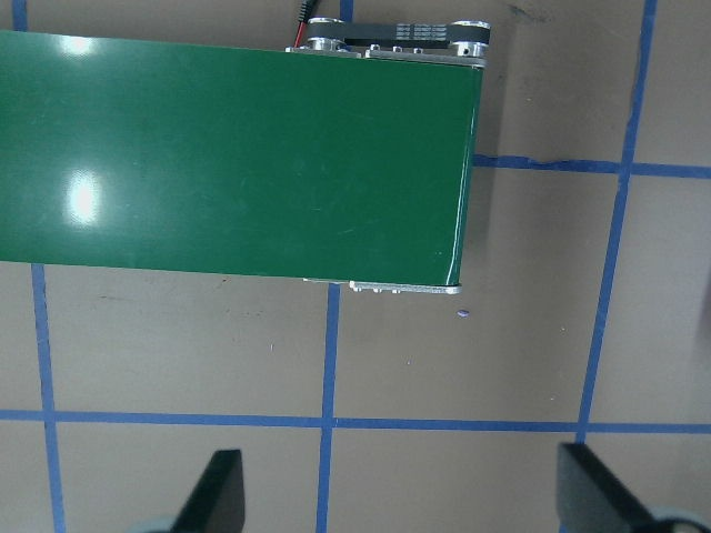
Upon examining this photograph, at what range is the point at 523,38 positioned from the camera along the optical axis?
401 millimetres

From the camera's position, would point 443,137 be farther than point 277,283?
No

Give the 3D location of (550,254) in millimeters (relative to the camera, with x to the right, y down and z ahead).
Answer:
(164, -9, 442)

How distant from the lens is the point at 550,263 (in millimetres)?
443

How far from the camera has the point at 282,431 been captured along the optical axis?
465 millimetres

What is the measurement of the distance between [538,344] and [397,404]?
138 millimetres

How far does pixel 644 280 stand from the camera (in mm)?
452

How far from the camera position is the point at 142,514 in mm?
477

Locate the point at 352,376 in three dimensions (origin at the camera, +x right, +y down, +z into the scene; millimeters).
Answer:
(-7, 99, 457)

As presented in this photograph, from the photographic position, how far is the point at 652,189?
0.434 m

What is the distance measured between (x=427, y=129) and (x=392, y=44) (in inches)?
2.39

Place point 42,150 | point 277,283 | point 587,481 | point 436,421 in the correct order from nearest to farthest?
1. point 587,481
2. point 42,150
3. point 277,283
4. point 436,421

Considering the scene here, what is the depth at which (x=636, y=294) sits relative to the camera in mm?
454

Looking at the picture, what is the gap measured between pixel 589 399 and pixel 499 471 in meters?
0.108

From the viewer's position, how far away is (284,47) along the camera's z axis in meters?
0.393

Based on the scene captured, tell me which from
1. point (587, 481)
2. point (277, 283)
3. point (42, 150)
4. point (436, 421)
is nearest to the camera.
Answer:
point (587, 481)

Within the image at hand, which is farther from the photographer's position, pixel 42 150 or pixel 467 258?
pixel 467 258

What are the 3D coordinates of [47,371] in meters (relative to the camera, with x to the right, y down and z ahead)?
(-0.269, 0.091, 0.441)

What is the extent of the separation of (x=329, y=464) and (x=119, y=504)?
0.198 m

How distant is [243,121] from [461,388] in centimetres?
29.5

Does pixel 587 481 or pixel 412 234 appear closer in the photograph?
pixel 587 481

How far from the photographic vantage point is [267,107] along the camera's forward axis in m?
0.336

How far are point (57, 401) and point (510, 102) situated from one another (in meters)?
0.460
